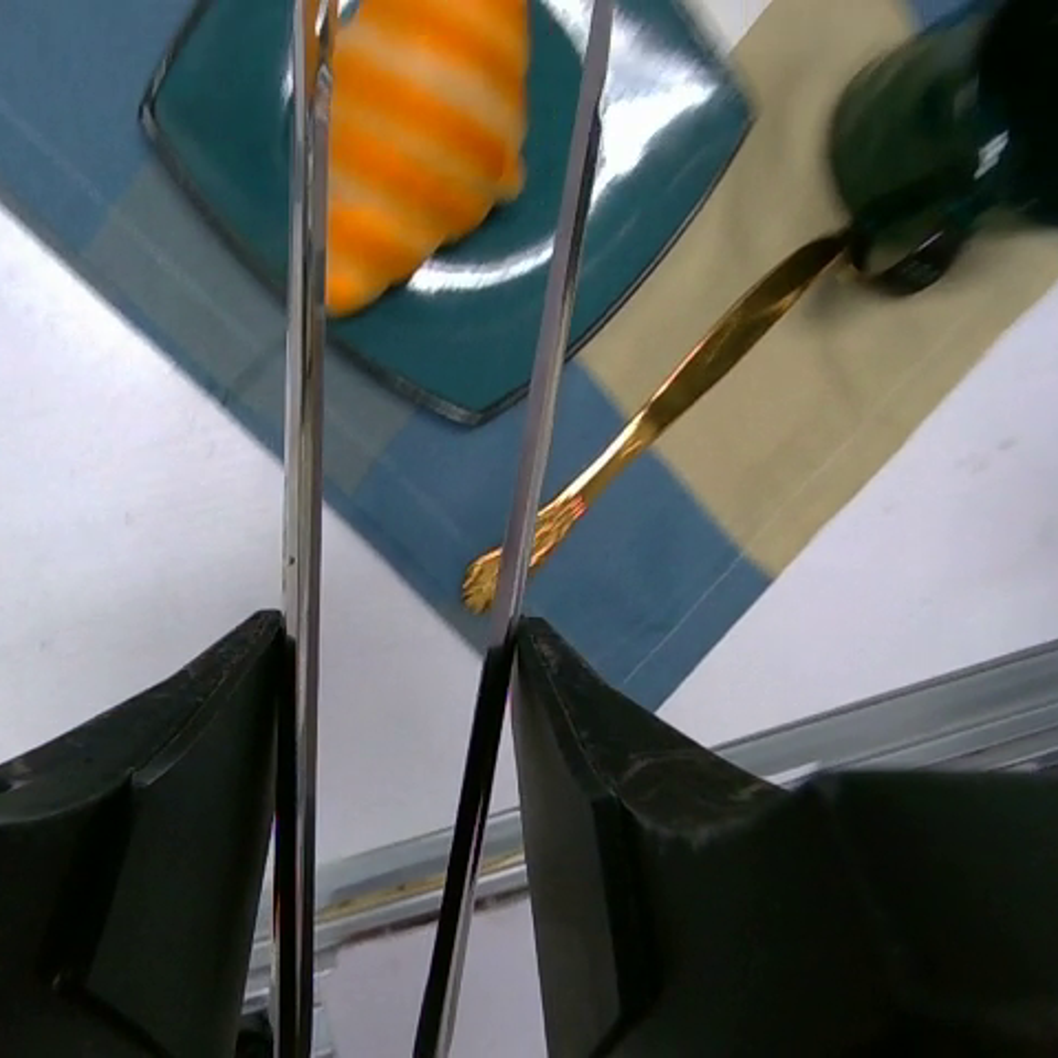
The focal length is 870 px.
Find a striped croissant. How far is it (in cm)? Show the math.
Location: (430, 76)
Edge pixels: (332, 154), (519, 160)
Size in pixels = sqrt((519 - 332)^2 + (160 - 154)^2) = 187 px
Actual size: about 6.5 cm
Depth = focal length * actual size / size in pixels = 870 * 6.5 / 187 = 30.2 cm
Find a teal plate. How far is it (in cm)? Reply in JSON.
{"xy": [444, 340], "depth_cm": 33.8}
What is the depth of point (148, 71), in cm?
31.7
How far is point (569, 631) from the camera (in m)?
0.39
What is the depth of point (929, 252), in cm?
30.9
